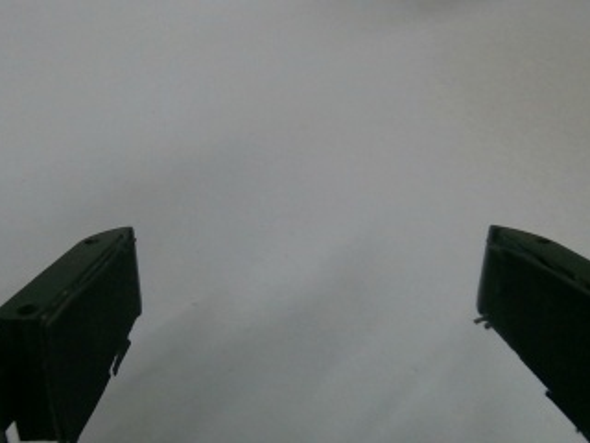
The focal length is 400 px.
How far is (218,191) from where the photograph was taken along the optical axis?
15.7 centimetres

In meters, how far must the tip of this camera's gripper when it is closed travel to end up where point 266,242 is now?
0.035

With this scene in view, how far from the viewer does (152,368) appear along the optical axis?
11.5 cm

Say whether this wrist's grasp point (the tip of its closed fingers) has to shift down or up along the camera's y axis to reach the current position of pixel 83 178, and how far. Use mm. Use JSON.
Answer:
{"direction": "up", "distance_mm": 25}

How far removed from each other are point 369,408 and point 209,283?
63 mm

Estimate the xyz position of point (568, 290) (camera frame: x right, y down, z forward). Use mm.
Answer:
(47, 12, 72)

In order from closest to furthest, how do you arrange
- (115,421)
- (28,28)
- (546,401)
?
(115,421) < (546,401) < (28,28)

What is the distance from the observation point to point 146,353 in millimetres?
117

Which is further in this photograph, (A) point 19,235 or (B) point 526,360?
(A) point 19,235

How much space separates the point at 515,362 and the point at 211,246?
0.356ft

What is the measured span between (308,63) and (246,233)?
117mm

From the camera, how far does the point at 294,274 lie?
14.1 centimetres

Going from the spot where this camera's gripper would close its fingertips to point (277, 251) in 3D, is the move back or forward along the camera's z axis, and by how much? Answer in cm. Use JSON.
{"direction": "forward", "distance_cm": 3.1}

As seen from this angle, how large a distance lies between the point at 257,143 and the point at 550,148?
0.145m

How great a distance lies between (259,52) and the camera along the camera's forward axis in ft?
0.714

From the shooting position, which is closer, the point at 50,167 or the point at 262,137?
the point at 50,167

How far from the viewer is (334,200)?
16.4 cm

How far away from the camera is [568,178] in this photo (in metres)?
0.194

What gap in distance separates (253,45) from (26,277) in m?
0.165

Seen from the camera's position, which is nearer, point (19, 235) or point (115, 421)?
point (115, 421)

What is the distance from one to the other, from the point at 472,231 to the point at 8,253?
0.565 ft

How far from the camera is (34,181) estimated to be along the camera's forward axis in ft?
0.481

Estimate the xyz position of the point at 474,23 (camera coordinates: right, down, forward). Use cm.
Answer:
(11.8, -13.1, 27.2)

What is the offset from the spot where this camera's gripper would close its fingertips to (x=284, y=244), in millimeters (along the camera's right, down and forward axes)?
(-5, 1, 34)

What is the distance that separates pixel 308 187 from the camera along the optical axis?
6.53 inches

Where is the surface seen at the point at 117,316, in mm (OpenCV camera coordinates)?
(-37, 20, 80)

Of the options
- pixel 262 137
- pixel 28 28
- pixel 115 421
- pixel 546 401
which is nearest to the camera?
pixel 115 421
